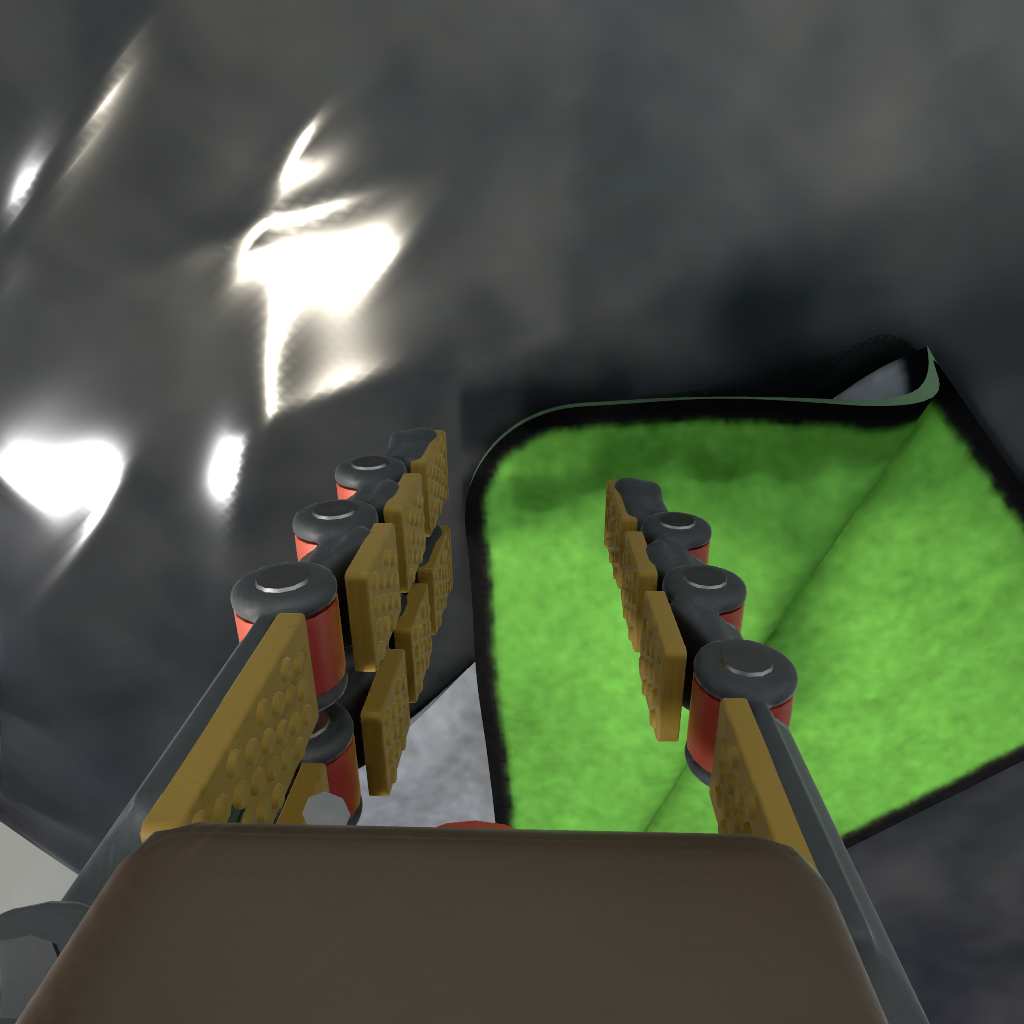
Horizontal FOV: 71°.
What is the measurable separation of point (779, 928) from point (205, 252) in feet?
0.700

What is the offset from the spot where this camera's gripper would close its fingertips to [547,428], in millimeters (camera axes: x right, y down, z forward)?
(7, -32, 41)

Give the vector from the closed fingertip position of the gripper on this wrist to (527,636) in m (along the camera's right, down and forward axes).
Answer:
(0.002, 0.032, 0.061)

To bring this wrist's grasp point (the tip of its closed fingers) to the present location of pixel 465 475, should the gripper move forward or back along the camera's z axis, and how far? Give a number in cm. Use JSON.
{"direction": "forward", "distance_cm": 5.2}

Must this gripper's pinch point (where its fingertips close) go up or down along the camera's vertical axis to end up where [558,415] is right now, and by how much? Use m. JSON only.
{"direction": "up", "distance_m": 0.036}

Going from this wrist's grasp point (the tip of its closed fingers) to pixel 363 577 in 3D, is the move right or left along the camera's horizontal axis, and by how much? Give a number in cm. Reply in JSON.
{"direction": "left", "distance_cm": 2.6}

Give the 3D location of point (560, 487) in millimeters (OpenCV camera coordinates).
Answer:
(15, -7, 217)

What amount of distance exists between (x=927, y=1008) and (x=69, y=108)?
44.4 cm

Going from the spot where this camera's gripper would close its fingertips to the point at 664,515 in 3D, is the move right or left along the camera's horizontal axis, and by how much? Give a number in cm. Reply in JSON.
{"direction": "right", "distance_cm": 3.0}

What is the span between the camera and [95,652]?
251mm

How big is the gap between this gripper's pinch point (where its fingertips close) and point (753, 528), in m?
0.073

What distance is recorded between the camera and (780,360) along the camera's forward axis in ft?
0.669

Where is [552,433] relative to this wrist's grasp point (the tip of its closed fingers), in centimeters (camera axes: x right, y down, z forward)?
(0.9, -3.1, 4.1)

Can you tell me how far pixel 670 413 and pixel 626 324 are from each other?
0.028 meters

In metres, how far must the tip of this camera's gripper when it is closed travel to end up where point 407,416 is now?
0.067

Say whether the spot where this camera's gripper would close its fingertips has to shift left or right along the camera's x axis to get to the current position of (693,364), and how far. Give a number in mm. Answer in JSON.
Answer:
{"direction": "right", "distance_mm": 48}

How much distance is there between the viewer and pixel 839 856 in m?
0.080

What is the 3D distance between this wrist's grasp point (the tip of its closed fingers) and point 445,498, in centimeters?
2.5

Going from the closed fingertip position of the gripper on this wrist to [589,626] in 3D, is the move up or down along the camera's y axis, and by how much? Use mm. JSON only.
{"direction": "down", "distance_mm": 28}

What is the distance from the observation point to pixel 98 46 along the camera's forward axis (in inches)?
7.06
